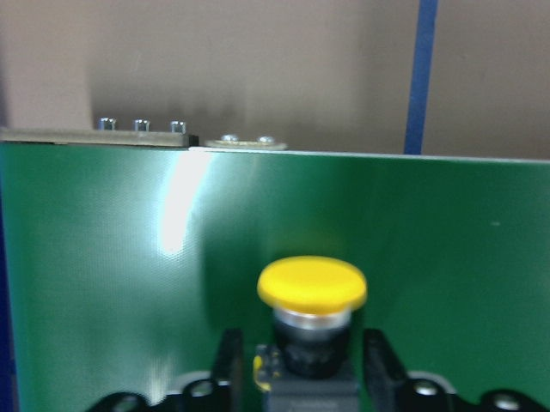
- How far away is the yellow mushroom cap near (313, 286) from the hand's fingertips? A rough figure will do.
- 3 centimetres.
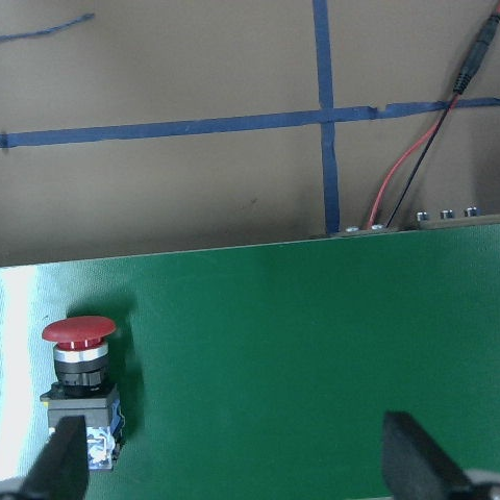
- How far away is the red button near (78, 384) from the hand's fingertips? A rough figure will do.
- 13 centimetres.
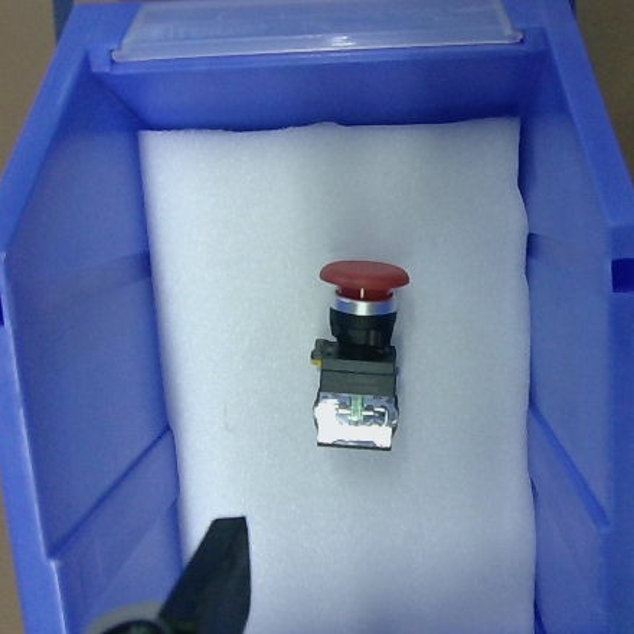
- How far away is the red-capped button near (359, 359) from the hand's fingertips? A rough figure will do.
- 13 centimetres.
